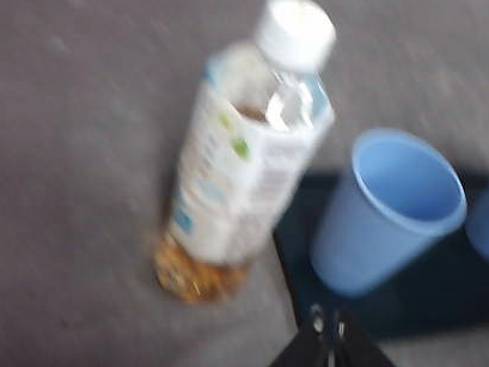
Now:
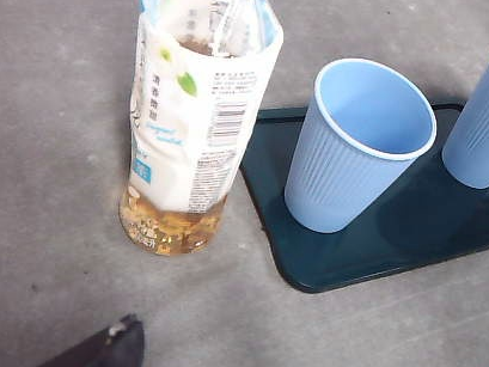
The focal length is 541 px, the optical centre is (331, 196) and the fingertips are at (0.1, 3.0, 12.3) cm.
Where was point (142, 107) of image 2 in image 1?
[193, 165]
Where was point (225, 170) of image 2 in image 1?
[262, 229]
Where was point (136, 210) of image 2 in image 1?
[170, 258]
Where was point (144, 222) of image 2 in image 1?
[176, 270]
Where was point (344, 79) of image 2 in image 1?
[381, 153]
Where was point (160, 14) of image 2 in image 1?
[224, 85]
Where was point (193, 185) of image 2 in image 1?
[230, 241]
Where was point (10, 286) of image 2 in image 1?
[40, 320]
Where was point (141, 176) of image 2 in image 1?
[182, 227]
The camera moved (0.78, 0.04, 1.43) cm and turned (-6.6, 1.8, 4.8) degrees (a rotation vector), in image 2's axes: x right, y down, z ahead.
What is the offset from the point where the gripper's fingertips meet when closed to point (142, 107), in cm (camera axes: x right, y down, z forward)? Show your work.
Match in image 1: (193, 165)
Lens distortion: small
With the camera's turn undone = (193, 165) rotated by (6.6, -1.8, -4.8) degrees = (168, 114)
Shift in x = 168 − 142 = 26 px
Pixels from centre = 168 − 331 = -163 px
Depth = (focal length × move right − pixels from centre × move ahead) / shift = (541 × 0.78 − (-163) × 1.43) / 26 = (421.98 − (-233.09)) / 26 = 655.07 / 26 = 25.2 cm
Right of the camera = (x − centre x) × depth / focal length = (142 − 331) × 25.2 / 541 = -8.8 cm
Down from the camera = (y − centre y) × depth / focal length = (107 − 196) × 25.2 / 541 = -4.1 cm
From the fingertips = (right, down, depth) − fingertips = (-8.8, -4.1, 25.2) − (0.1, 3.0, 12.3) = (-8.9, -7.1, 12.9) cm
Would closing now pinch that exact spot? no
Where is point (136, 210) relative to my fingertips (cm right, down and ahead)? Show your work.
Match in image 1: (170, 258)
Lens distortion: small
With the camera's turn undone = (170, 258) rotated by (6.6, -1.8, -4.8) degrees = (156, 210)
Shift in x = 156 − 136 = 20 px
Pixels from centre = 156 − 331 = -175 px
Depth = (focal length × move right − pixels from centre × move ahead) / shift = (541 × 0.78 − (-175) × 1.43) / 20 = (421.98 − (-250.25)) / 20 = 672.23 / 20 = 33.6 cm
Right of the camera = (x − centre x) × depth / focal length = (136 − 331) × 33.6 / 541 = -12.1 cm
Down from the camera = (y − centre y) × depth / focal length = (210 − 196) × 33.6 / 541 = 0.9 cm
From the fingertips = (right, down, depth) − fingertips = (-12.1, 0.9, 33.6) − (0.1, 3.0, 12.3) = (-12.2, -2.1, 21.3) cm
Would closing now pinch that exact spot? no
